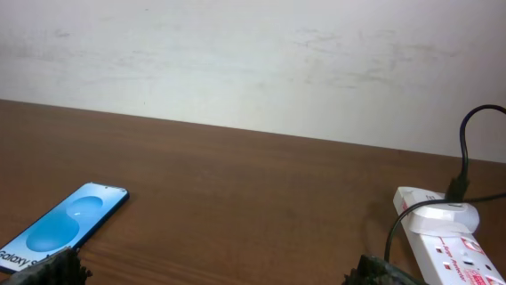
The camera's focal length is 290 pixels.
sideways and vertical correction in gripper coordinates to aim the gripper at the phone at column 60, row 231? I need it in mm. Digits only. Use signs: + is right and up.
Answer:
[-187, -144]
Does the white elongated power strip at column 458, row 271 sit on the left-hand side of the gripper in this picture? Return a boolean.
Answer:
False
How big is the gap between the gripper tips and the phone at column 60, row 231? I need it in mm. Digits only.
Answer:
307
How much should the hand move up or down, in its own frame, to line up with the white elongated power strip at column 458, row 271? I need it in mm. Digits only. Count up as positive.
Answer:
-142
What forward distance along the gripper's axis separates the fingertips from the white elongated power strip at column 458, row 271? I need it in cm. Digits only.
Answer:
13.7
